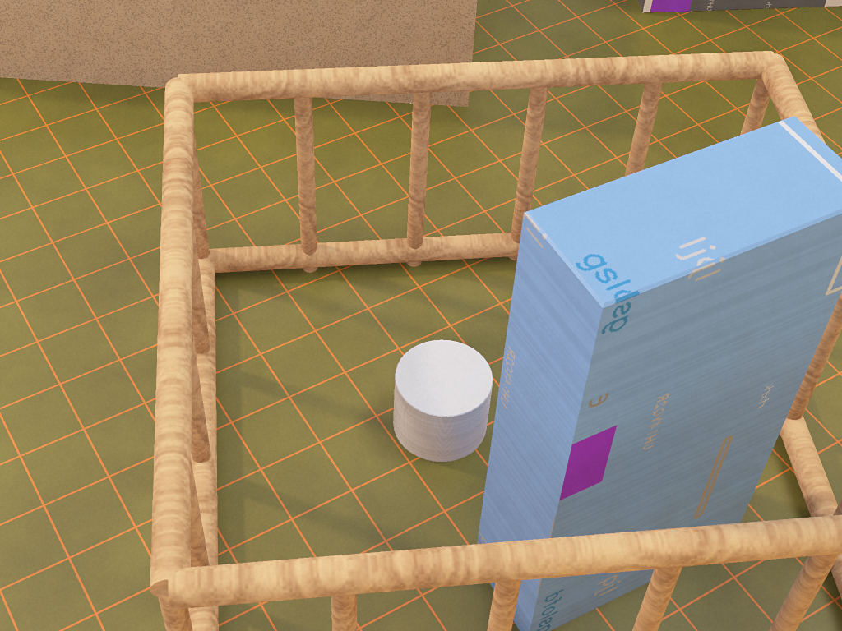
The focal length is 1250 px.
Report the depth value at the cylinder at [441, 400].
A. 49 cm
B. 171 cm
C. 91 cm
A
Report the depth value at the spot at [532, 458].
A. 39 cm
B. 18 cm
A
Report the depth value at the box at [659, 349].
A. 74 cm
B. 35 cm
B
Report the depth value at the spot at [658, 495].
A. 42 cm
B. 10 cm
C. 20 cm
A
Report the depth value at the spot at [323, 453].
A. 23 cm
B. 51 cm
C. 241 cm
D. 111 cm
B
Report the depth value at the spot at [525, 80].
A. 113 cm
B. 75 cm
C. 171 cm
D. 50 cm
D
